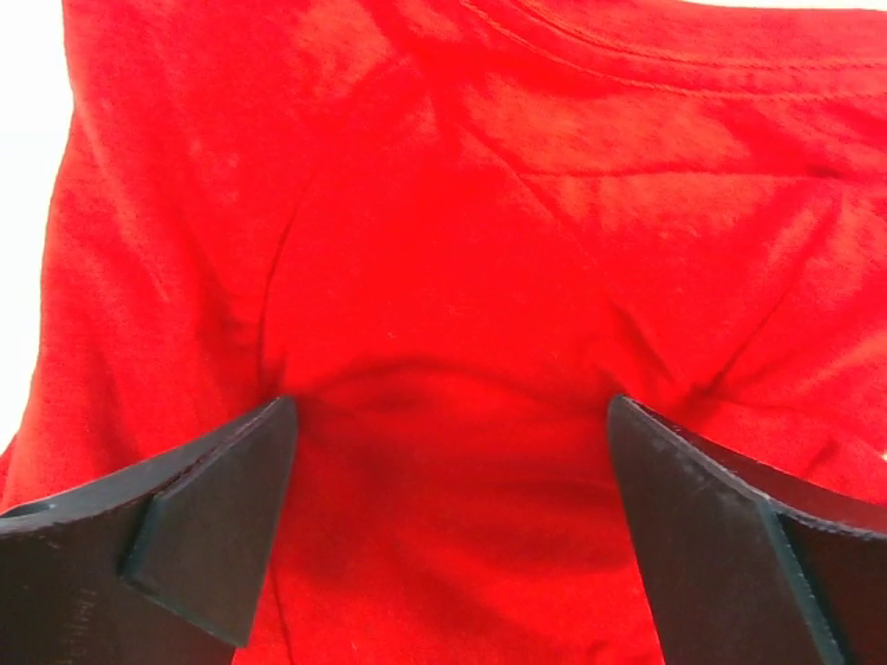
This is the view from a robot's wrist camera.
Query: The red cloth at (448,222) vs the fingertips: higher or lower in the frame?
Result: Higher.
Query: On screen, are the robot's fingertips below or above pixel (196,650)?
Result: Above.
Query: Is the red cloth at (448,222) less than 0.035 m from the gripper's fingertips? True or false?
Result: False.
